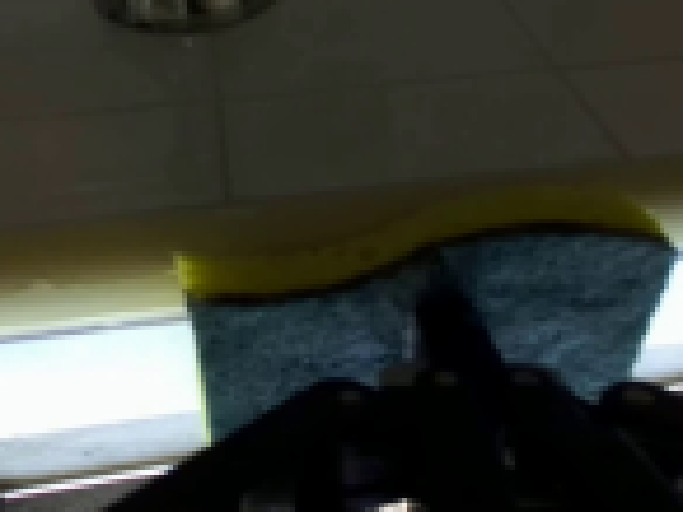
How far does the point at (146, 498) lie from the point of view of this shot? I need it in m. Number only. 0.092
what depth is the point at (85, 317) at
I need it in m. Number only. 0.165
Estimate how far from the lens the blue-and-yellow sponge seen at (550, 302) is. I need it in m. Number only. 0.166
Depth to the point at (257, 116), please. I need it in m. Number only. 0.202
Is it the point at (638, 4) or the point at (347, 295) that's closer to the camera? point at (347, 295)
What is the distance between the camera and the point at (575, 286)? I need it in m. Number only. 0.163
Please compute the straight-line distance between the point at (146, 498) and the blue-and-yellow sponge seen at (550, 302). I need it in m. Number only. 0.109
